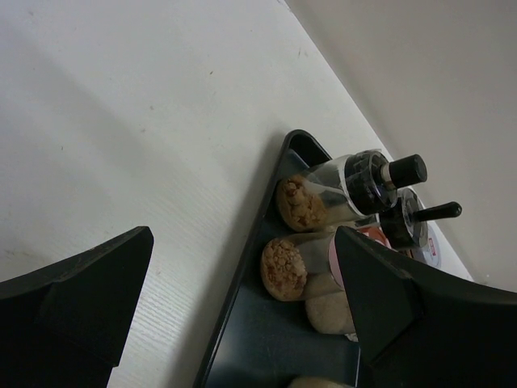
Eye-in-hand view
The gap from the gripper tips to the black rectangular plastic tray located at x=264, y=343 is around 6.8 in.
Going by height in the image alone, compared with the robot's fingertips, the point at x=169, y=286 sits lower.
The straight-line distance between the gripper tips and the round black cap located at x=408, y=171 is 6.9 in.
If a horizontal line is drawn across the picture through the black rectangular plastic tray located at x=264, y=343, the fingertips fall above it.
